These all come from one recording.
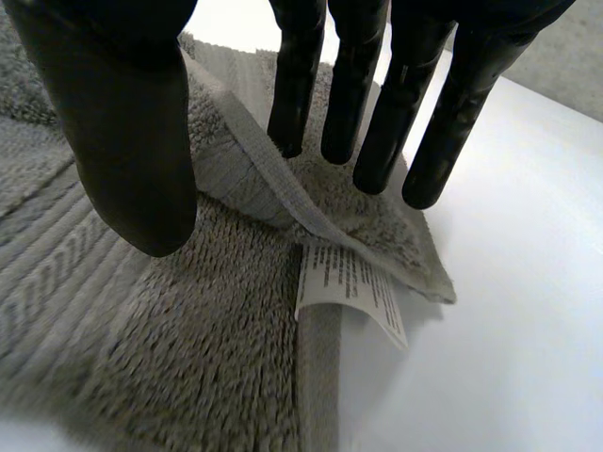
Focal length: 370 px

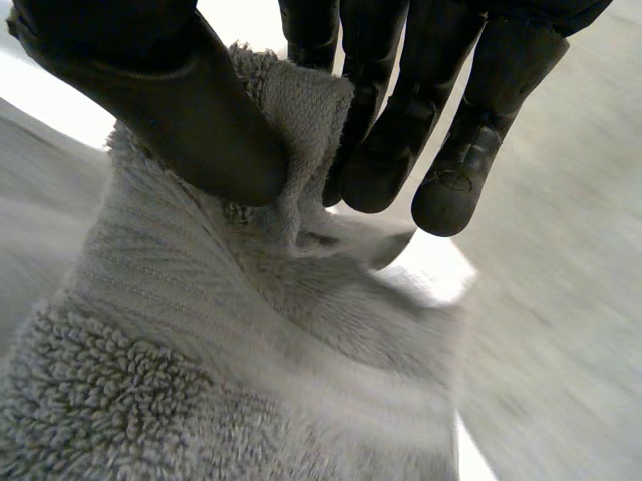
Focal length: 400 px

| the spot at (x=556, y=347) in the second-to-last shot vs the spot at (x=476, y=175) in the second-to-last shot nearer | spot at (x=556, y=347) in the second-to-last shot |
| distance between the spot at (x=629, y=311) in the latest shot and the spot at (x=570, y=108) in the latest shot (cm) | 27.5 |
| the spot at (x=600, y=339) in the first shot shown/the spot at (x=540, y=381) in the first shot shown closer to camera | spot at (x=540, y=381) in the first shot shown |
